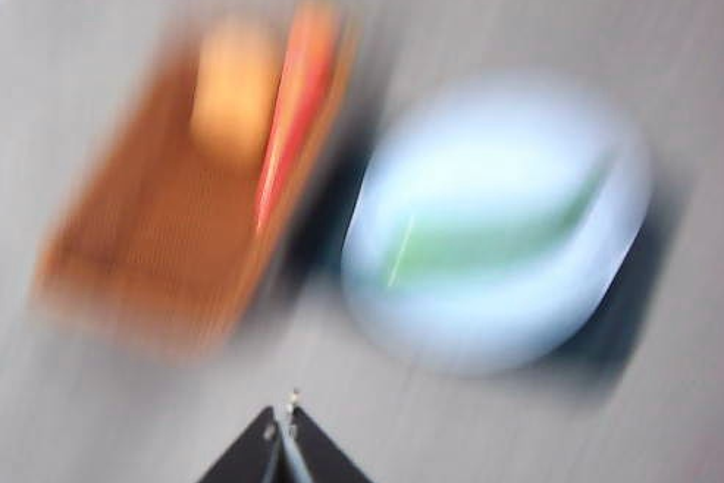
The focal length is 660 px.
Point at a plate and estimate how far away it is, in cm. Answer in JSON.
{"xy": [492, 320], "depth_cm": 48.2}
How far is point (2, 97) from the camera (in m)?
0.773
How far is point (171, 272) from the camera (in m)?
0.573
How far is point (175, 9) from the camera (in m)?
0.758
